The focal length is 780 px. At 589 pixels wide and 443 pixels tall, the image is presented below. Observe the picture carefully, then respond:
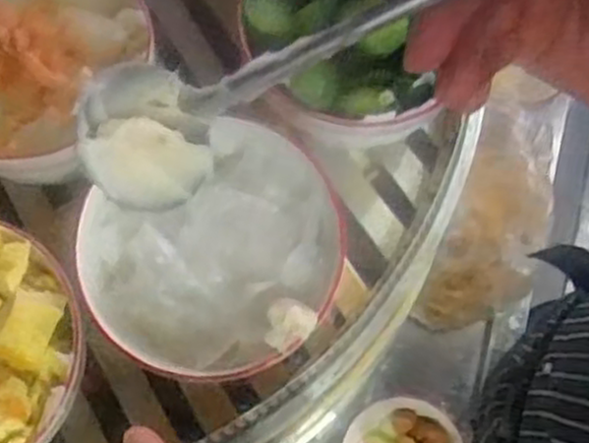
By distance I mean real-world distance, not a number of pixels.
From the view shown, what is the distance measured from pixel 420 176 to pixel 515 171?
415 millimetres

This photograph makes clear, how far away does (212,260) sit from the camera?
383 millimetres

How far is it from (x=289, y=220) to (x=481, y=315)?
551 millimetres

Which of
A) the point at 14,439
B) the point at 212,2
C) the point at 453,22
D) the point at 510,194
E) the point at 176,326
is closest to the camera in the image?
the point at 453,22

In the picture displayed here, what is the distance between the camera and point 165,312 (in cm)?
38.8

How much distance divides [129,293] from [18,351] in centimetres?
5.9

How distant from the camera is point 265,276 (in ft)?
1.261

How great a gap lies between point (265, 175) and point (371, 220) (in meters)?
0.076

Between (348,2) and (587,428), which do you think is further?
(587,428)

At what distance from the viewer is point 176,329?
1.272 ft

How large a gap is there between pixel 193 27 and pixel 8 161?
6.16 inches

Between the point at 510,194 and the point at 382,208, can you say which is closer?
the point at 382,208

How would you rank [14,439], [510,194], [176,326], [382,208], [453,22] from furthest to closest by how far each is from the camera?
[510,194] > [382,208] > [176,326] > [14,439] > [453,22]

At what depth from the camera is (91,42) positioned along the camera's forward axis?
414 millimetres

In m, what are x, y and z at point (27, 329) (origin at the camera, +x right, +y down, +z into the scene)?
(-0.123, 0.050, 0.358)

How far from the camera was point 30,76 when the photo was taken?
39.6cm

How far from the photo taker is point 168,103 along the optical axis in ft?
0.946

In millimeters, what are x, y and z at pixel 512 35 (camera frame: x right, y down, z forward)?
(84, -71, 299)

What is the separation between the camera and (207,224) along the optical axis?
389 mm

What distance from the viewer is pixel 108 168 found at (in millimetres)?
268

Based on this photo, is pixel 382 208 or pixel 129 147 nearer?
pixel 129 147

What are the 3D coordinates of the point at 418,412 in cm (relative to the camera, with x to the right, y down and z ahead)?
(13.4, 20.7, 84.0)
